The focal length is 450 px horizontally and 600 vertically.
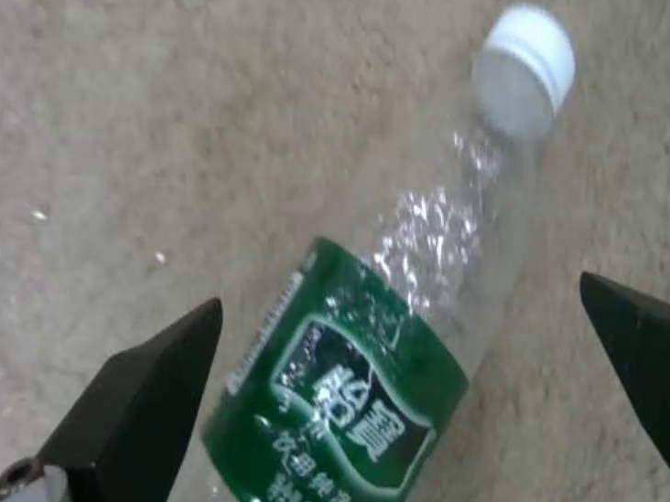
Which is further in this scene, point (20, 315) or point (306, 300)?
point (20, 315)

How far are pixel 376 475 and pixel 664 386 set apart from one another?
0.068 meters

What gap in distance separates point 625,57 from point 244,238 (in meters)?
0.173

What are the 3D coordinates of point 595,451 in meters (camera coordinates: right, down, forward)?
(0.100, 0.058, 0.165)

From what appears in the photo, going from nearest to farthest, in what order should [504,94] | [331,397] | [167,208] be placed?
[331,397]
[504,94]
[167,208]

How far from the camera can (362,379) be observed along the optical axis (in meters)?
0.115

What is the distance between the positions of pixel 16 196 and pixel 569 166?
0.237m

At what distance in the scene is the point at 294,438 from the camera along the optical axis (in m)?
0.114

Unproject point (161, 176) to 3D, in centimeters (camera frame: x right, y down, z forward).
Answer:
(-7.4, -2.4, 19.8)

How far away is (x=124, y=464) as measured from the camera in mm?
81

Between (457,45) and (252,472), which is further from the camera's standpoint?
(457,45)

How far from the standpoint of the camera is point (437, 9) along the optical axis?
19.6 centimetres

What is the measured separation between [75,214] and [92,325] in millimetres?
37

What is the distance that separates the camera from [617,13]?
18.7 cm

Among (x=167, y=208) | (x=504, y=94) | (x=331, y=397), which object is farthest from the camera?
(x=167, y=208)

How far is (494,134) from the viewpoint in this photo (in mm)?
173

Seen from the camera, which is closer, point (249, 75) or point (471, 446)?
point (471, 446)

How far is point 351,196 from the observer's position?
0.187m

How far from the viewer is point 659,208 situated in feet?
0.570

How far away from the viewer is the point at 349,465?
0.114 m

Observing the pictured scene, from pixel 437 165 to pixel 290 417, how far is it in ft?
0.316

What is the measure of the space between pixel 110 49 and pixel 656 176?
0.241 meters

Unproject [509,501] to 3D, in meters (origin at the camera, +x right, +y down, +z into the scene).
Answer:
(0.066, 0.071, 0.166)
